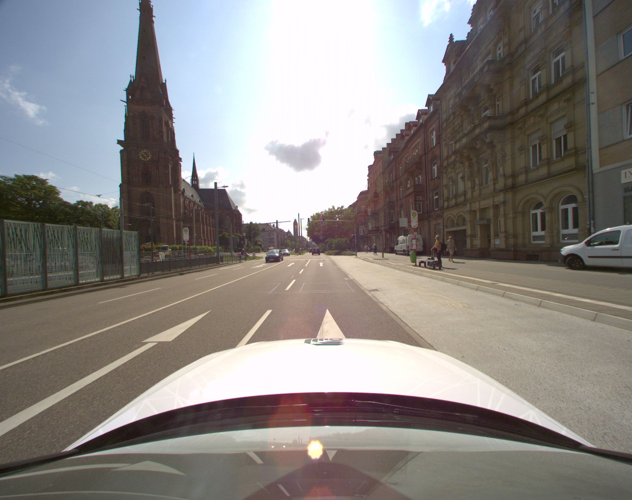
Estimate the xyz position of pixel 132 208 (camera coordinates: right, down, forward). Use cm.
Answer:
(-5331, -1115, 6704)

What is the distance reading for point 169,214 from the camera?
69139 mm

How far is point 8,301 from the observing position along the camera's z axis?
8155mm

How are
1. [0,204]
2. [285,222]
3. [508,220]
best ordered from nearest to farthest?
[508,220] → [285,222] → [0,204]

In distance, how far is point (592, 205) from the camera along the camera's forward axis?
11.5 metres

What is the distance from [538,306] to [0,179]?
262 feet

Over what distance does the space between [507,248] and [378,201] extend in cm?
3642

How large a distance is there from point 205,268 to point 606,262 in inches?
984

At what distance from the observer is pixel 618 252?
344 inches

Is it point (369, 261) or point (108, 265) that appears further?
point (369, 261)

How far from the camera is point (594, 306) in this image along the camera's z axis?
4.31m

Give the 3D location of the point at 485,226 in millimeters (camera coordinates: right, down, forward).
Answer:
(13274, -1715, 19012)

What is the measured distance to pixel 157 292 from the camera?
946cm

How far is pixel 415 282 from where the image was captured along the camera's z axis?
9.30m

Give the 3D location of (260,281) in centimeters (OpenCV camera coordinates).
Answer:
(-290, 156, 1149)

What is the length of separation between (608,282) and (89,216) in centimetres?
7743

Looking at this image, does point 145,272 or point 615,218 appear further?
point 145,272

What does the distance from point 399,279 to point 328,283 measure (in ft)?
10.3

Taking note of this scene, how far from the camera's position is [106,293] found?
10.0m

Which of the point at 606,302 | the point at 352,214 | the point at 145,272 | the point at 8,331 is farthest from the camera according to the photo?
the point at 352,214

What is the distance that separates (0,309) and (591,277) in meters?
19.3

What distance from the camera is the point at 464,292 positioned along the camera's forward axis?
22.4 feet

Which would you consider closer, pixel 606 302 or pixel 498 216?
pixel 606 302
